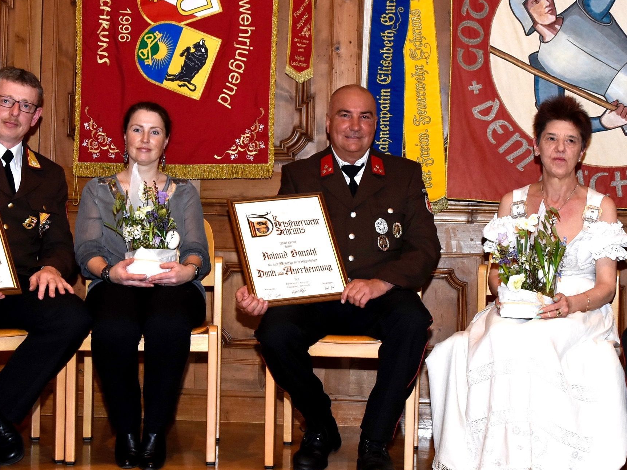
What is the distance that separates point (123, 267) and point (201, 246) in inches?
16.8

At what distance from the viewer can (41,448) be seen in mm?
4133

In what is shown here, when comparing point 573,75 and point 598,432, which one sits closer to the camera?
point 598,432

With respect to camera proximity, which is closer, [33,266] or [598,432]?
[598,432]

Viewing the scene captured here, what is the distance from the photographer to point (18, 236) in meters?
3.98

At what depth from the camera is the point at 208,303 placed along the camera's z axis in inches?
194

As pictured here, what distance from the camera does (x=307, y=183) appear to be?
411 centimetres

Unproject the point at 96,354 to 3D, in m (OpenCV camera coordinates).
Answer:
(-0.89, 0.49, 3.71)

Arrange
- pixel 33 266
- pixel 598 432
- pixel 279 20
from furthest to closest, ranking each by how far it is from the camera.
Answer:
pixel 279 20
pixel 33 266
pixel 598 432

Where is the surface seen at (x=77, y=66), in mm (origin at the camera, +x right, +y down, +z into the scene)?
(-1271, -911, 4790)

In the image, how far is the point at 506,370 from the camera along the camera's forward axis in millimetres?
3336

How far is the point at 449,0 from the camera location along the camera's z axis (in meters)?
4.62

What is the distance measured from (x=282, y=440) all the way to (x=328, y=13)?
2235 millimetres

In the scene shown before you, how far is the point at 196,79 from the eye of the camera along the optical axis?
4.72 m

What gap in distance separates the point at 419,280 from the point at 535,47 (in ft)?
5.01

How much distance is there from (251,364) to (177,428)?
20.3 inches

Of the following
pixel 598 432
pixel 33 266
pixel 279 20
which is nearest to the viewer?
pixel 598 432

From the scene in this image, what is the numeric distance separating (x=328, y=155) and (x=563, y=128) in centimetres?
110

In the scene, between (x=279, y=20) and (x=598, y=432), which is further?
(x=279, y=20)

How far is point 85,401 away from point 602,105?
9.82ft

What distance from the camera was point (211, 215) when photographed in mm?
4799

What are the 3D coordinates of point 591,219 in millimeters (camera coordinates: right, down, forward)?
(1174, -64, 3652)

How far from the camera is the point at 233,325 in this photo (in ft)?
15.9
